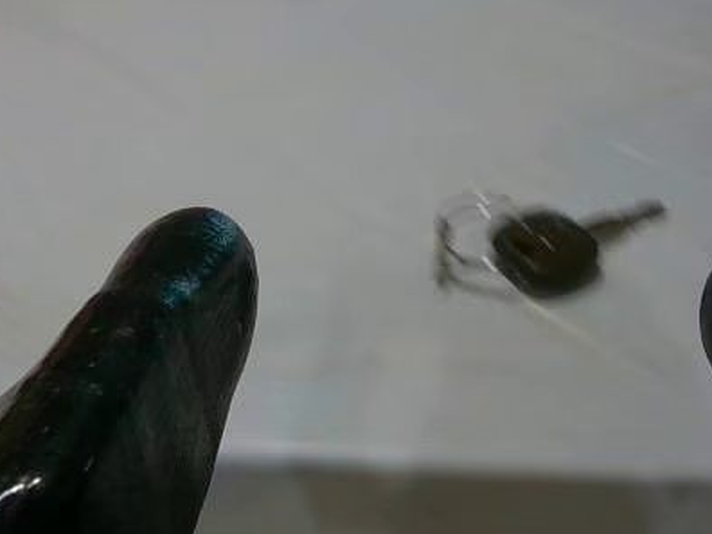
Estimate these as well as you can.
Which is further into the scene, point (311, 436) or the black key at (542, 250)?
The black key at (542, 250).
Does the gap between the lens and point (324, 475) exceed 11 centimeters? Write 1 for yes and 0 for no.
1
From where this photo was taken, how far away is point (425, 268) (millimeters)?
240 millimeters.
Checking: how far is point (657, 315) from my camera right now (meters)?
0.222 meters.
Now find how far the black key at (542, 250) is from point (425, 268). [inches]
1.5 inches.
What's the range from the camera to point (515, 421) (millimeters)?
191 millimeters.
